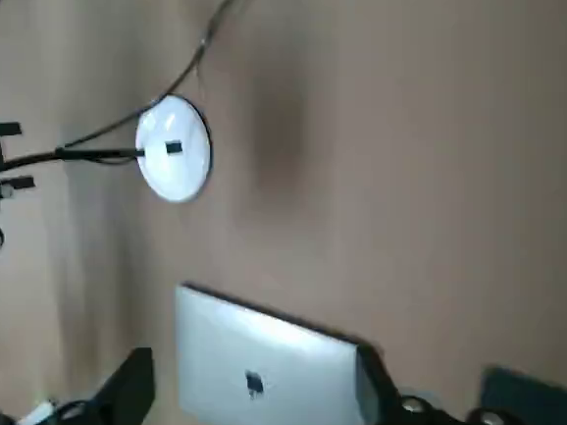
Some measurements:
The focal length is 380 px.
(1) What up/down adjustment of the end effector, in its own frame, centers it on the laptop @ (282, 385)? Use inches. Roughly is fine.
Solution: 7 inches down
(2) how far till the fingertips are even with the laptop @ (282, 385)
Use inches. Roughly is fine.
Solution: approximately 11 inches
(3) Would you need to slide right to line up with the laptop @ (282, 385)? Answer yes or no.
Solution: yes
